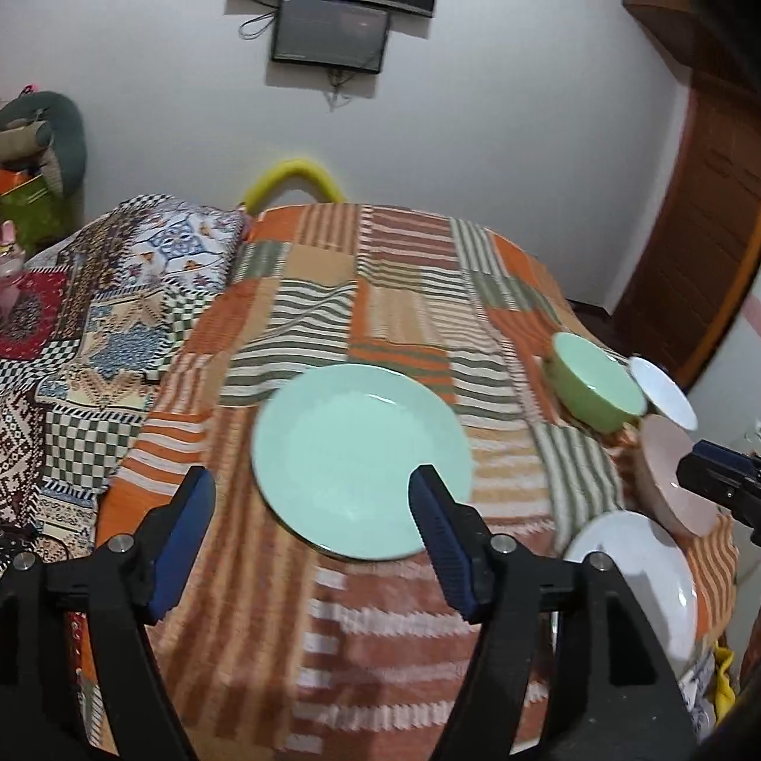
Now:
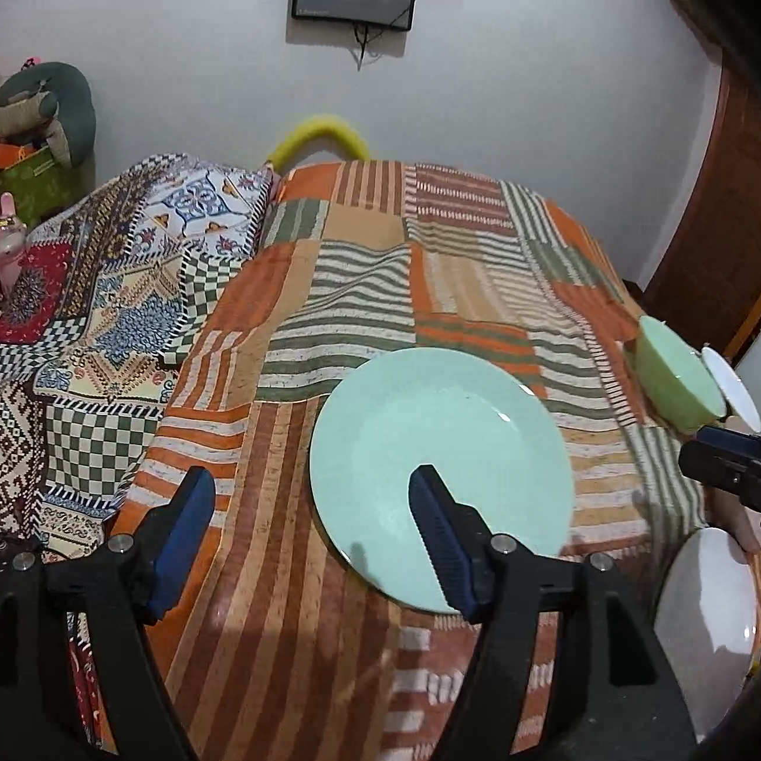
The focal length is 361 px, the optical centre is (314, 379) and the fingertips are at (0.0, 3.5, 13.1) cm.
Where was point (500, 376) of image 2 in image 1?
[414, 386]
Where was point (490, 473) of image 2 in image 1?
[397, 461]
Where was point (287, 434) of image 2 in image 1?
[241, 429]
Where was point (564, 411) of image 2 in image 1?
[473, 414]
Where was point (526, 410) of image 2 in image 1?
[434, 412]
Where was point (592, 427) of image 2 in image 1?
[499, 426]
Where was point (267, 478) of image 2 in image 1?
[224, 462]
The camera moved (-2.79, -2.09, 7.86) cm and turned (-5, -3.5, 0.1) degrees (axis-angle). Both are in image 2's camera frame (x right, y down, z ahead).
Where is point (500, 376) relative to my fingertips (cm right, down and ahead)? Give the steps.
Same point in image 1: (414, 386)
Lens distortion: too large to triangulate
Depth by eye: about 24.6 cm
Right of the camera: about 14.1 cm
Down from the camera: about -0.2 cm
Offset = (right, down, depth) - fingertips = (14.1, -0.2, 24.6) - (0.0, 3.5, 13.1) = (14.1, -3.7, 11.5) cm
Between the fingers? no
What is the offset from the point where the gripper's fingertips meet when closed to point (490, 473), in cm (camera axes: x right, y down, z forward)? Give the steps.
Same point in image 1: (397, 461)
Lens distortion: too large to triangulate
Depth by eye: about 21.1 cm
Right of the camera: about 11.6 cm
Down from the camera: about 6.1 cm
Offset = (right, down, depth) - fingertips = (11.6, 6.1, 21.1) - (0.0, 3.5, 13.1) = (11.6, 2.6, 8.0) cm
Between the fingers? no
